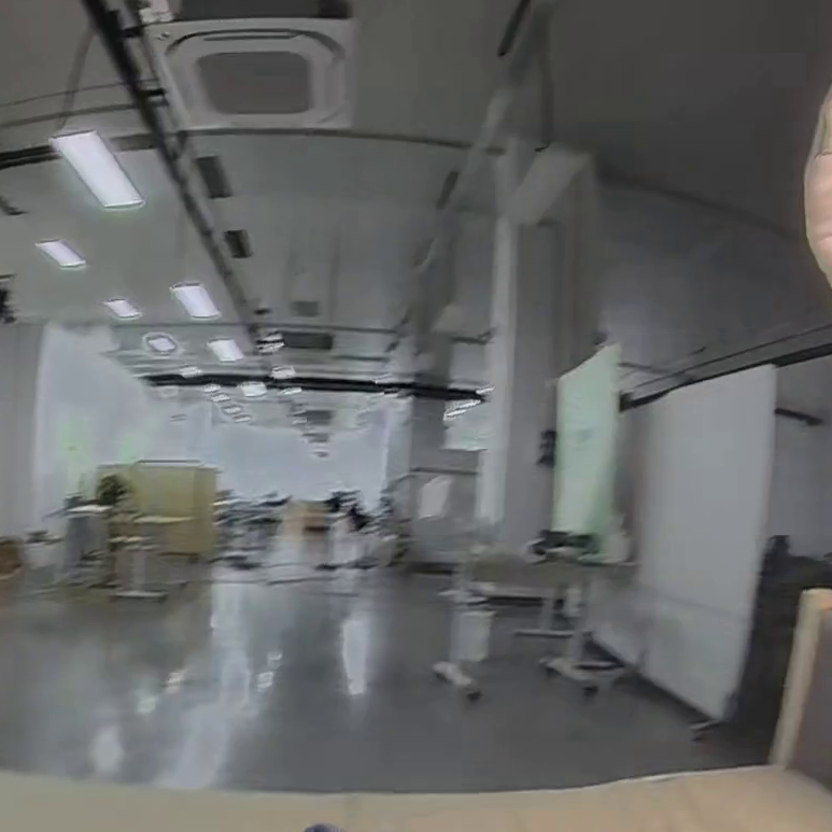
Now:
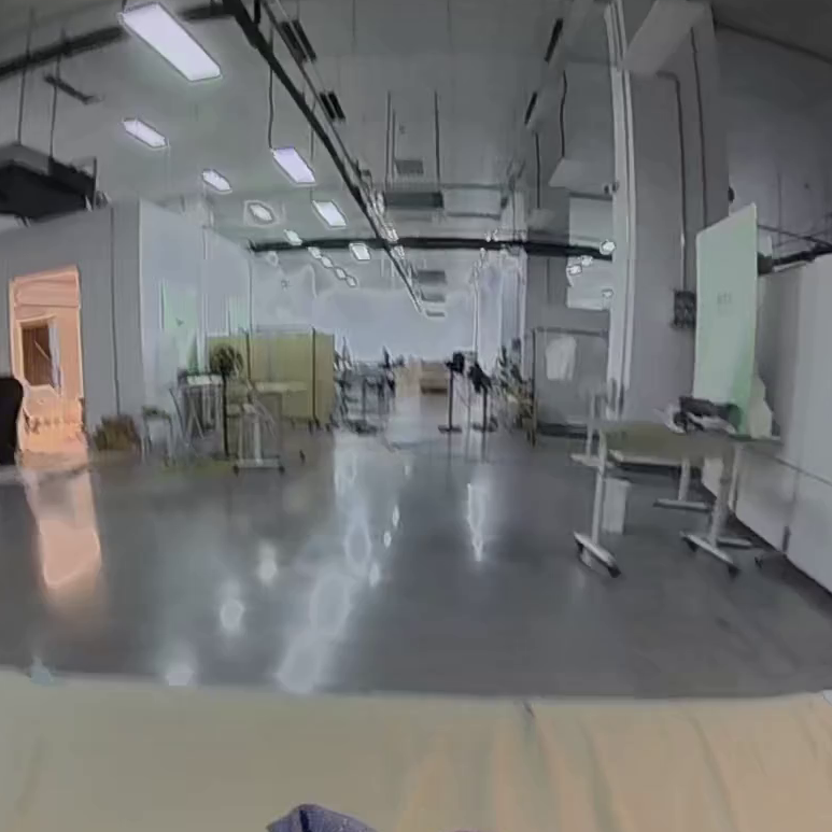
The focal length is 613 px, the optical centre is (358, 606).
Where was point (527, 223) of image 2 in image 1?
[413, 366]
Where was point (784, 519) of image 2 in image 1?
[639, 638]
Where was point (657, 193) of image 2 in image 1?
[531, 335]
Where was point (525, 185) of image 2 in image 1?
[412, 330]
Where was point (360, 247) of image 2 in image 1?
[253, 384]
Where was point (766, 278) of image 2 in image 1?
[627, 413]
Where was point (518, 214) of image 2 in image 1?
[404, 358]
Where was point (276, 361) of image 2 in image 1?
[163, 493]
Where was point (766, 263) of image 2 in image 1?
[629, 399]
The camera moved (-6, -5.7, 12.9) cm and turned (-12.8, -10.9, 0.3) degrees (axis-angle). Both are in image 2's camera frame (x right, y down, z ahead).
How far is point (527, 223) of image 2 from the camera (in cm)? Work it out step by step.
Match in image 1: (413, 366)
Lens distortion: too large to triangulate
Depth by eye ≈ 619.7 cm
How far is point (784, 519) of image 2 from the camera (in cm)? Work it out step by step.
Match in image 1: (639, 638)
Lens distortion: too large to triangulate
Depth by eye ≈ 304.3 cm
